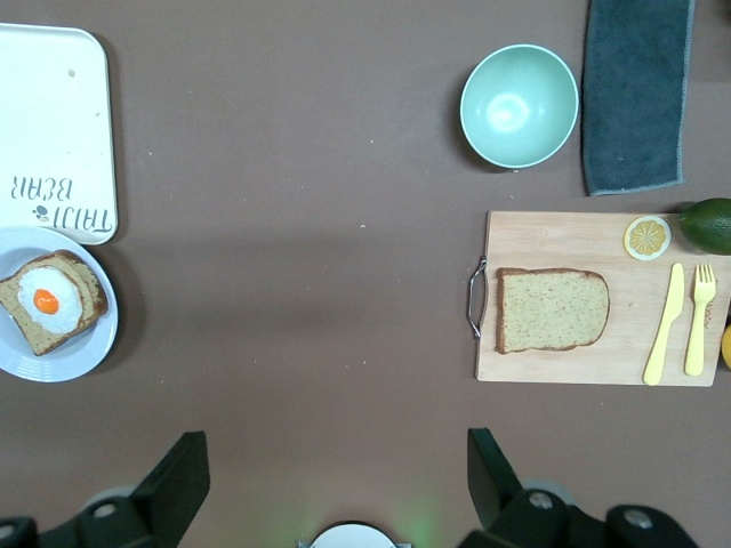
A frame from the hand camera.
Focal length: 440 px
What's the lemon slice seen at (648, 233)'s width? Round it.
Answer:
About 6 cm.
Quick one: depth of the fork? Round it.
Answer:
Roughly 58 cm.
